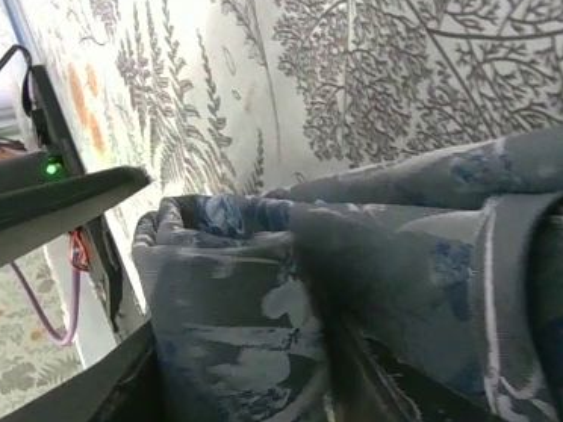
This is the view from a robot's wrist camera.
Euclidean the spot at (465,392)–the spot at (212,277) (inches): 1.8
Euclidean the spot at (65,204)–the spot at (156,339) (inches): 2.2
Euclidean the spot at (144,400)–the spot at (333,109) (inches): 2.7
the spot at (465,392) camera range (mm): 94
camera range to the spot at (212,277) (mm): 112
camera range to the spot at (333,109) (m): 0.138
